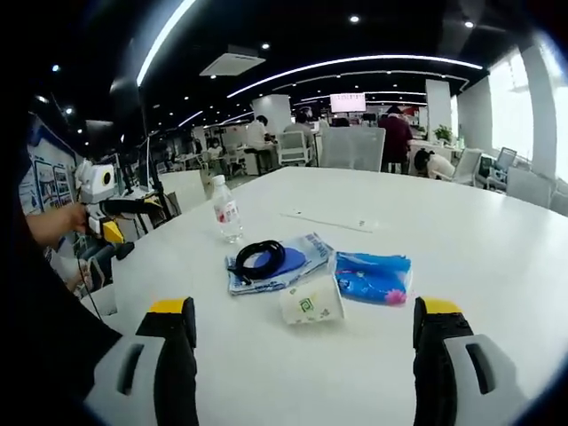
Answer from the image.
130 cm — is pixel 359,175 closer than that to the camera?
Yes
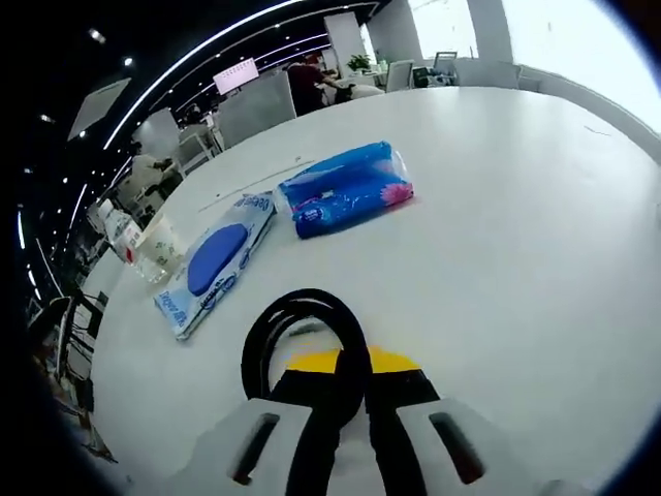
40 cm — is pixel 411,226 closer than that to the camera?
Yes
